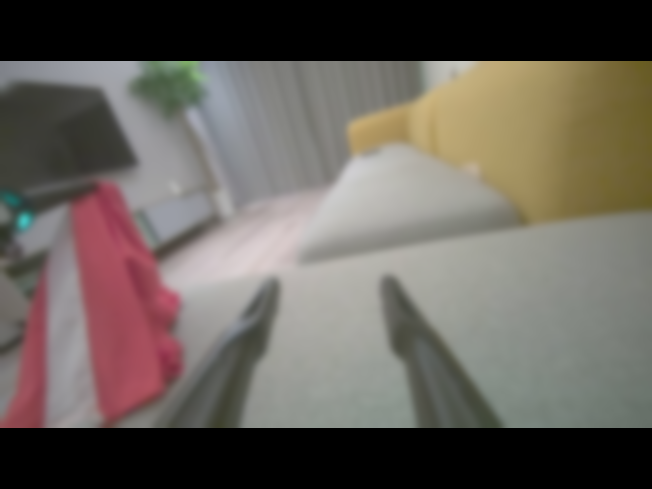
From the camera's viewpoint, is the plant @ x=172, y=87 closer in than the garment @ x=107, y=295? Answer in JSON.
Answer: {"estimate": false}
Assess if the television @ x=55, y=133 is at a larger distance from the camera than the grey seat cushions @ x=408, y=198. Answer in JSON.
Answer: {"estimate": true}
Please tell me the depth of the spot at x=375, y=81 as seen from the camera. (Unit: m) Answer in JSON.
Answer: {"estimate_m": 3.09}
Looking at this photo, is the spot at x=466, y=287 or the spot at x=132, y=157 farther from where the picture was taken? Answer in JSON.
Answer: {"estimate": "spot at x=132, y=157"}
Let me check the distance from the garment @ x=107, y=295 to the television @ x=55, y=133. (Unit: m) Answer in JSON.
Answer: {"estimate_m": 2.62}
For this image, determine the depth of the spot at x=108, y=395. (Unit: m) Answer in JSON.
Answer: {"estimate_m": 0.24}
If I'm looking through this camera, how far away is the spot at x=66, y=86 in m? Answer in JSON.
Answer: {"estimate_m": 1.90}
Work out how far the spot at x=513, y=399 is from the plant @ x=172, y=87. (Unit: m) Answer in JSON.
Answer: {"estimate_m": 3.75}
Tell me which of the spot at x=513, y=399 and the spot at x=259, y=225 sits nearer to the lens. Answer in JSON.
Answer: {"estimate": "spot at x=513, y=399"}
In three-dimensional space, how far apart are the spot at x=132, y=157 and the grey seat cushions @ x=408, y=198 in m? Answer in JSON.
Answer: {"estimate_m": 2.88}
